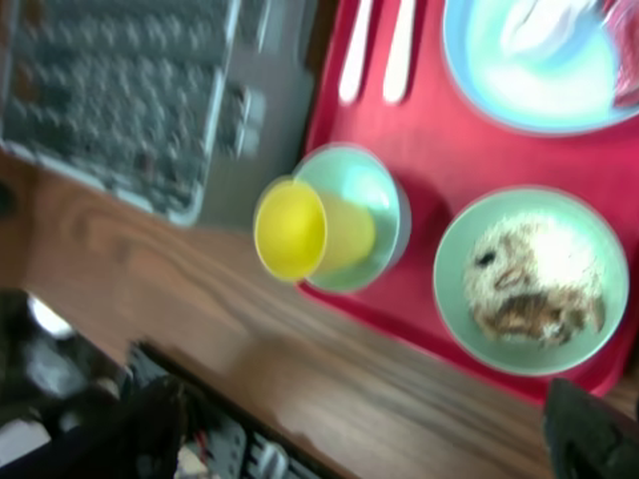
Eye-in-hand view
**Compared with the jaws, is the bowl at (517, 357) on the left or the right?
Options: left | right**
right

**From the camera, how far is the bowl at (517, 357)?
Options: 11.5 inches | 7.6 inches**
11.5 inches

**Report the horizontal and vertical correction that brings the gripper in line with the white utensil at (354, 64).
Options: left 0.4 inches; up 2.0 inches | left 0.4 inches; down 2.0 inches**
left 0.4 inches; up 2.0 inches

